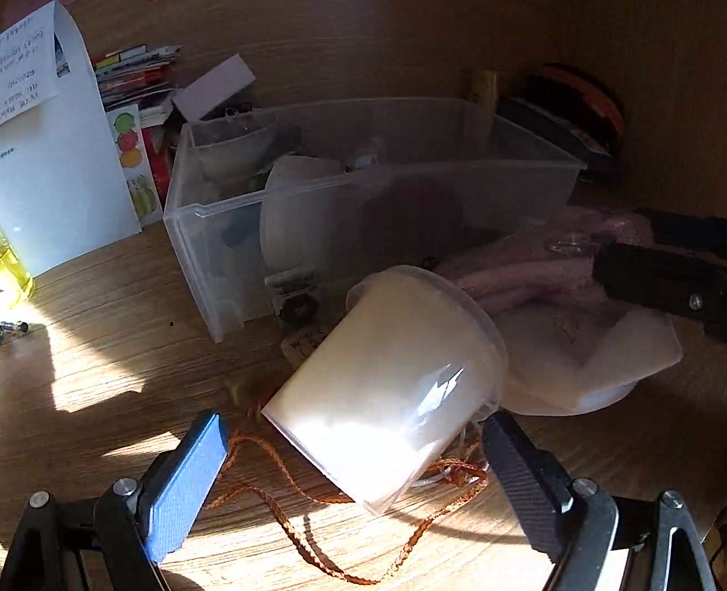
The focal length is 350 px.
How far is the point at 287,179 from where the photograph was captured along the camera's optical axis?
159 mm

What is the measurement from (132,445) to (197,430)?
0.237 ft

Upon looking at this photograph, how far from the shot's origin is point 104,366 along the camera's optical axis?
153 millimetres

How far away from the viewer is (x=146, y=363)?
15.7 cm

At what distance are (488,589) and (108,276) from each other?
297 millimetres

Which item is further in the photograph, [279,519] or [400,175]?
[400,175]

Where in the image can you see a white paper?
[47,155]

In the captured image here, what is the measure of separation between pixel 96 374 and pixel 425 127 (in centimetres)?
33.0

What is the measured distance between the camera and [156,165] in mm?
235

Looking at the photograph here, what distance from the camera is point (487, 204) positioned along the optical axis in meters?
0.185

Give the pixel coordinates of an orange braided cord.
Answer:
(306, 550)

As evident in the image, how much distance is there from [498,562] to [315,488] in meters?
0.080

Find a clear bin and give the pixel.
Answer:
(355, 194)

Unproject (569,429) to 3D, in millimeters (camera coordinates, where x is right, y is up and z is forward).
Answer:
(101, -63, 136)

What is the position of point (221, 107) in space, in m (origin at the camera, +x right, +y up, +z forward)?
(-0.128, 0.174, 0.263)

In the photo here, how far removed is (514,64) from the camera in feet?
1.254

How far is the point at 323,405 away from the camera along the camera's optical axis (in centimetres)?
9.2

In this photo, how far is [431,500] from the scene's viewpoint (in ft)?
0.382

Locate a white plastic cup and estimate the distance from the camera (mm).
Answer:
(388, 384), 92 mm

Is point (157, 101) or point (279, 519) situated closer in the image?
point (279, 519)

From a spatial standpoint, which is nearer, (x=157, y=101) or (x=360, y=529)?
(x=360, y=529)
